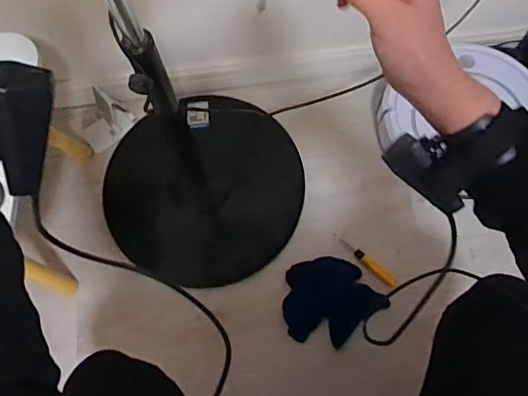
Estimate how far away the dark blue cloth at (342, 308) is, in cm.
85.8
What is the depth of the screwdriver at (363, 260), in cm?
87.9
